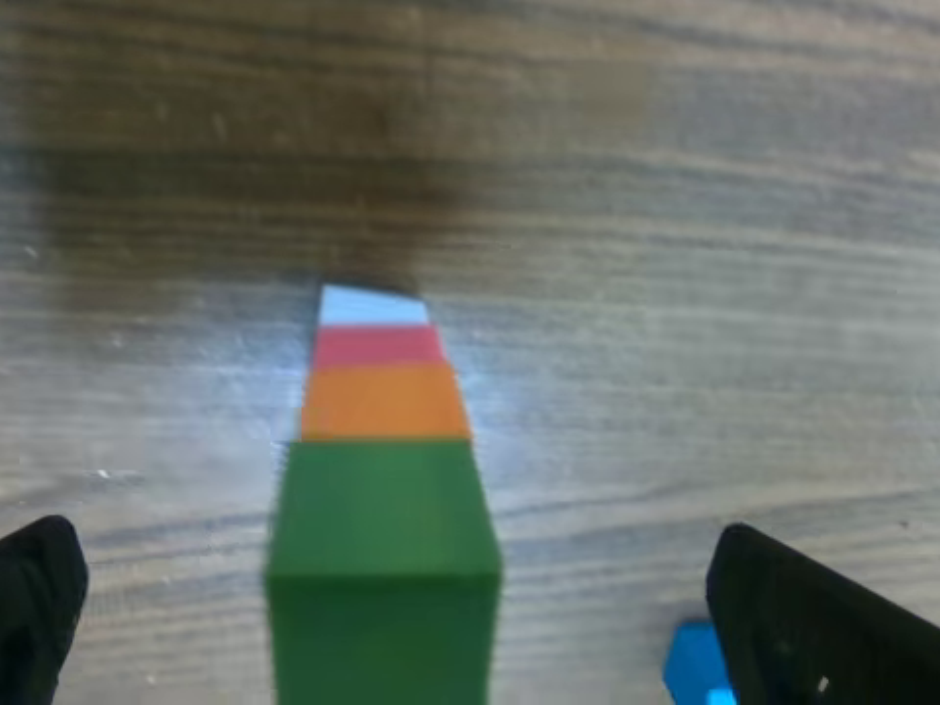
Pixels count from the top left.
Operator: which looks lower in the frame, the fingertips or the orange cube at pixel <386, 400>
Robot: the fingertips
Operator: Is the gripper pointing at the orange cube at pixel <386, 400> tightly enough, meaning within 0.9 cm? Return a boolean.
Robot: false
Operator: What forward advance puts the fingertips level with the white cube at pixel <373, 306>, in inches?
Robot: 3.0 in
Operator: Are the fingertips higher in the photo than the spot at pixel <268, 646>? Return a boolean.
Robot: true
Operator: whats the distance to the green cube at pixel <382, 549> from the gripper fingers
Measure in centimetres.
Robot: 3.0 cm
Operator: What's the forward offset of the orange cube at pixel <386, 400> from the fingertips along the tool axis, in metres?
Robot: 0.013 m
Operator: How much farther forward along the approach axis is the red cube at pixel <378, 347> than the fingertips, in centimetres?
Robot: 3.5 cm
